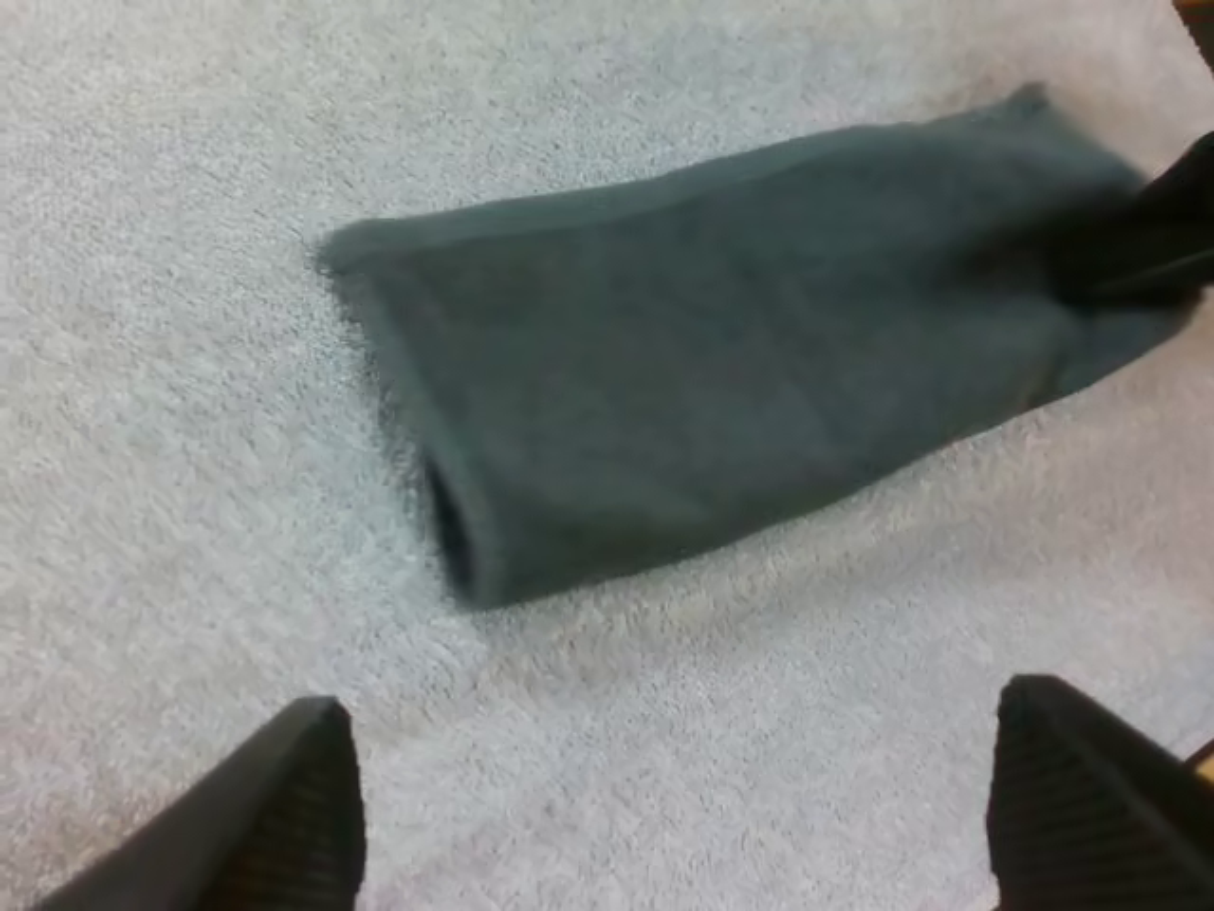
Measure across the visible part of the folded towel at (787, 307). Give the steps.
Real size ≈ 14.5 cm
Opposite edges: (755, 150), (828, 503)
Apparent size = √((828 - 755)² + (503 - 150)²) = 360 px
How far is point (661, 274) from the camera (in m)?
0.417
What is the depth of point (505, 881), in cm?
32.7
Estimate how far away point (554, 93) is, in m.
0.423
